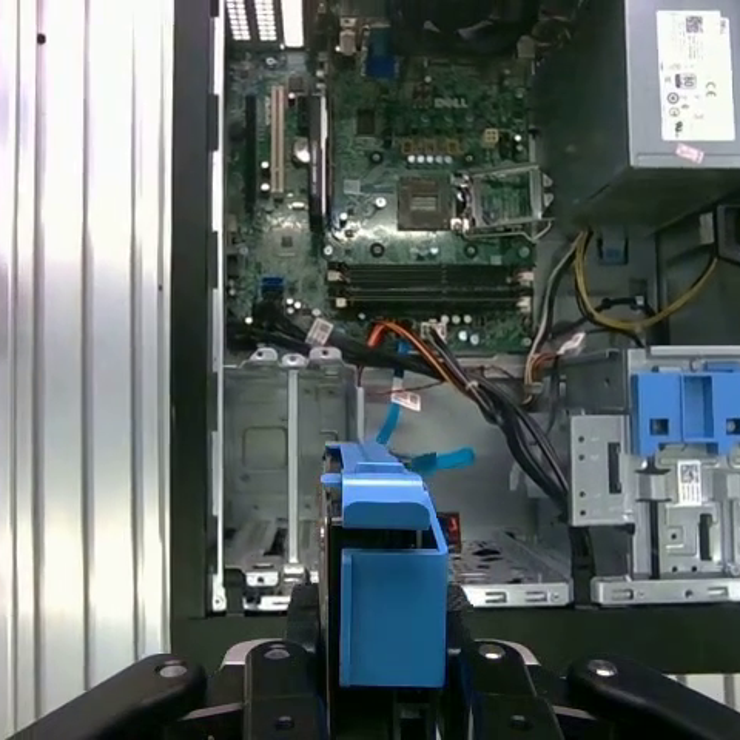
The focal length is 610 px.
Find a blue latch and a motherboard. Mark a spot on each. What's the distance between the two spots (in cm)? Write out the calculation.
Blue latch: at (723, 407), depth ≈ 33.0 cm
Motherboard: at (387, 199), depth ≈ 48.7 cm
Offset in the image plane ≈ 23.2 cm
Depth offset = 48.7 - 33.0 = 15.7 cm
Total distance = √(offset in the image plane² + depth offset²) = √(23.2² + 15.7²) = 28.0 cm
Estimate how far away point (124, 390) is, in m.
0.49
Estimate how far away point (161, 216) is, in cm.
50.2
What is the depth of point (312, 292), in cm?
48.1
